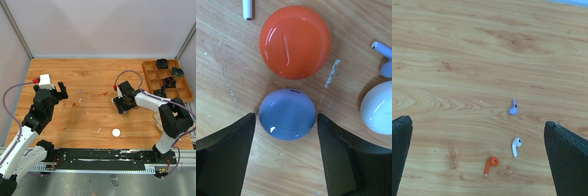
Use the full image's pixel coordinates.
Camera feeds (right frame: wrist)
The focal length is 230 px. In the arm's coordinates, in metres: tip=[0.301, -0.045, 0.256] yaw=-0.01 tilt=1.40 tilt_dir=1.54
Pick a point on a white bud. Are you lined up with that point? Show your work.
White bud: at (516, 146)
Going straight down, the gripper lands at: (456, 185)
Offset right in the picture ~ 0.097 m
Offset up in the picture ~ 0.068 m
Picture right, in the arm's axes = (cos(yaw), sin(yaw)) = (cos(-0.01), sin(-0.01)) = (1.000, -0.010)
Picture up, in the arm's axes = (-sin(yaw), cos(yaw)) = (0.010, 1.000)
Move = offset right * picture right + offset up * picture up = 0.097 * (1.000, -0.010) + 0.068 * (0.010, 1.000) = (0.098, 0.067) m
New position = tip + move = (0.301, -0.045) + (0.098, 0.067) = (0.399, 0.022) m
Distance to move = sqrt(0.098**2 + 0.067**2) = 0.119 m
Lined up (within 0.02 m)? 0.119 >= 0.02, so no
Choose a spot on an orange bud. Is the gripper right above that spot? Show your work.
Orange bud: at (490, 165)
Going straight down, the gripper lands at: (456, 185)
Offset right in the picture ~ 0.053 m
Offset up in the picture ~ 0.035 m
Picture right, in the arm's axes = (cos(yaw), sin(yaw)) = (cos(-0.01), sin(-0.01)) = (1.000, -0.010)
Picture up, in the arm's axes = (-sin(yaw), cos(yaw)) = (0.010, 1.000)
Move = offset right * picture right + offset up * picture up = 0.053 * (1.000, -0.010) + 0.035 * (0.010, 1.000) = (0.053, 0.034) m
New position = tip + move = (0.301, -0.045) + (0.053, 0.034) = (0.354, -0.011) m
Distance to move = sqrt(0.053**2 + 0.034**2) = 0.063 m
Lined up (within 0.02 m)? 0.063 >= 0.02, so no
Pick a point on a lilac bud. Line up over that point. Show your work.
Lilac bud: at (513, 108)
Going straight down, the gripper lands at: (456, 185)
Offset right in the picture ~ 0.094 m
Offset up in the picture ~ 0.139 m
Picture right, in the arm's axes = (cos(yaw), sin(yaw)) = (cos(-0.01), sin(-0.01)) = (1.000, -0.010)
Picture up, in the arm's axes = (-sin(yaw), cos(yaw)) = (0.010, 1.000)
Move = offset right * picture right + offset up * picture up = 0.094 * (1.000, -0.010) + 0.139 * (0.010, 1.000) = (0.095, 0.138) m
New position = tip + move = (0.301, -0.045) + (0.095, 0.138) = (0.396, 0.093) m
Distance to move = sqrt(0.095**2 + 0.138**2) = 0.168 m
Lined up before moving (within 0.02 m)? 0.168 >= 0.02, so no
